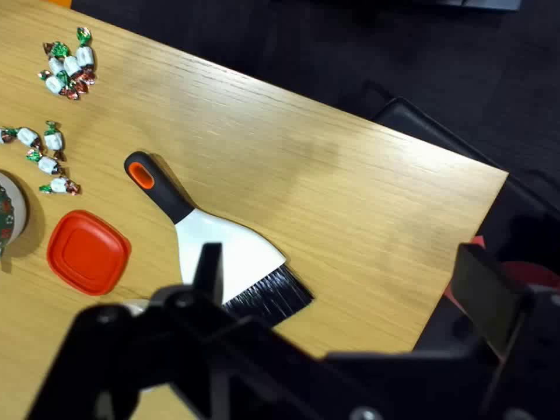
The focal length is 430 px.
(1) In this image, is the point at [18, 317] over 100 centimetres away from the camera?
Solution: no
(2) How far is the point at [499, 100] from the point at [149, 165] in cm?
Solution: approx. 104.2 centimetres
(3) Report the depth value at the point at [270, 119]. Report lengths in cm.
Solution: approx. 51.5 centimetres
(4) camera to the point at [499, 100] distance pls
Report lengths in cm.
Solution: approx. 119.9 centimetres
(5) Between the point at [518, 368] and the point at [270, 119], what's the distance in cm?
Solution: approx. 45.5 centimetres
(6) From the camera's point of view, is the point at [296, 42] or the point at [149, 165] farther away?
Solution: the point at [296, 42]
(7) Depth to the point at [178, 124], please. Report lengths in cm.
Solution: approx. 53.4 centimetres
